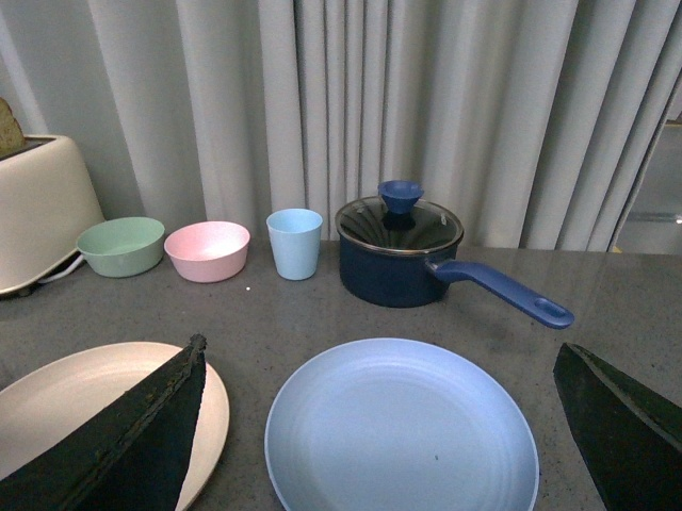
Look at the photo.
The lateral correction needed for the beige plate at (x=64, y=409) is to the left.
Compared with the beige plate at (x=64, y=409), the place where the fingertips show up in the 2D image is higher.
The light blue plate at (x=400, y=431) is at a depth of 383 mm.
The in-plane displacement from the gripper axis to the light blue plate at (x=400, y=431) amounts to 45 mm right and 256 mm down.
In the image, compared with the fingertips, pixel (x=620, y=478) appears lower.
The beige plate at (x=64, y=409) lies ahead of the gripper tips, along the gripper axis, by 192 mm.
